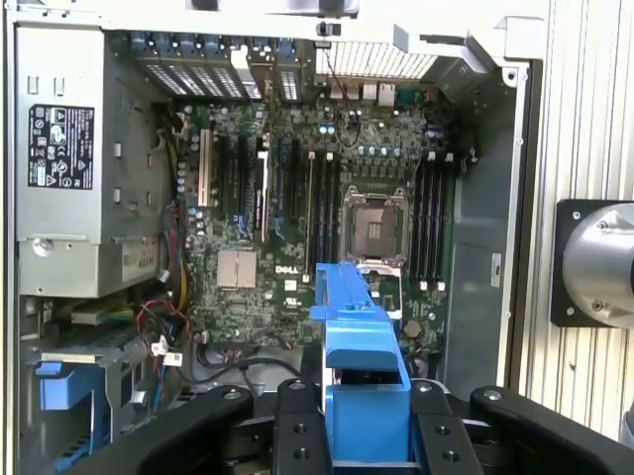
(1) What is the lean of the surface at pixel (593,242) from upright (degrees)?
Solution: Around 17°.
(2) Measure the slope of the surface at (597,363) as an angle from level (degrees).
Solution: Around 0°.
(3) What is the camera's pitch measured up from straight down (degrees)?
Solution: Around 6°.
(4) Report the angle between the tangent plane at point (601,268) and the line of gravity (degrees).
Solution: Around 9°.
